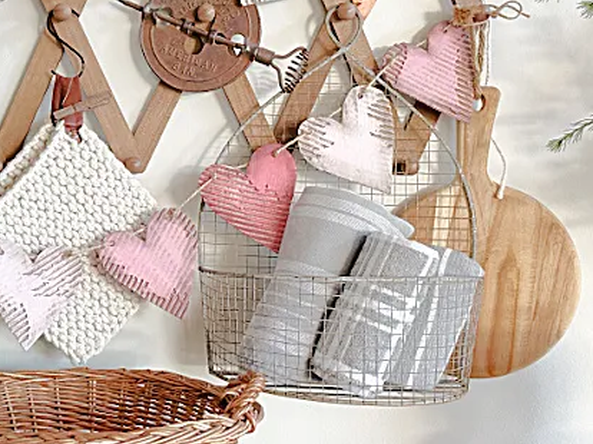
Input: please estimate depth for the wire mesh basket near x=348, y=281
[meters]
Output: 1.7
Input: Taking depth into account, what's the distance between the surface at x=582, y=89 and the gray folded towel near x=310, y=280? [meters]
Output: 0.5
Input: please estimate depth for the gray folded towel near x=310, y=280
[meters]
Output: 1.8
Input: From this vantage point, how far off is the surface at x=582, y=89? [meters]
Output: 1.9
